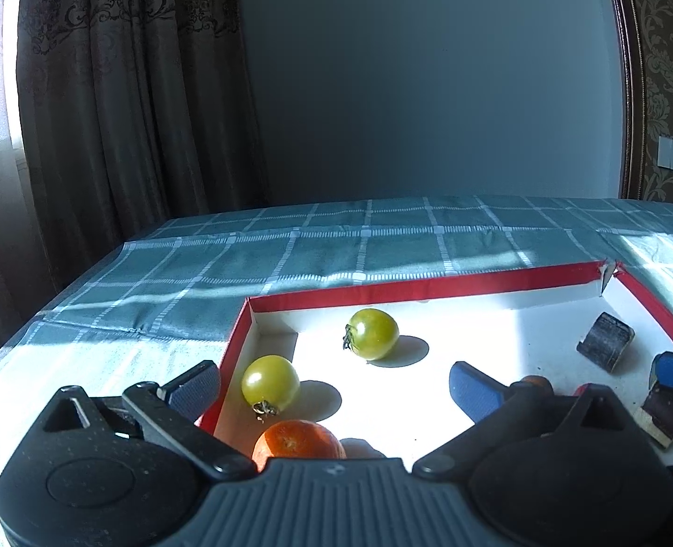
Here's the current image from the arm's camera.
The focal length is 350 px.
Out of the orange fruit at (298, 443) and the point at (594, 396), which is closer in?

Should be the point at (594, 396).

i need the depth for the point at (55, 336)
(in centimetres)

28.7 centimetres.

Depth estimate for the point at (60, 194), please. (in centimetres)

It's roughly 61.5 centimetres from the lens.

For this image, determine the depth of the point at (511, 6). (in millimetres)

705 millimetres, roughly.

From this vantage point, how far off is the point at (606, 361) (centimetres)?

It's about 17.6 centimetres away.

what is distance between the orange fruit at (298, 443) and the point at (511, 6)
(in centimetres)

That's roughly 116.1 centimetres.

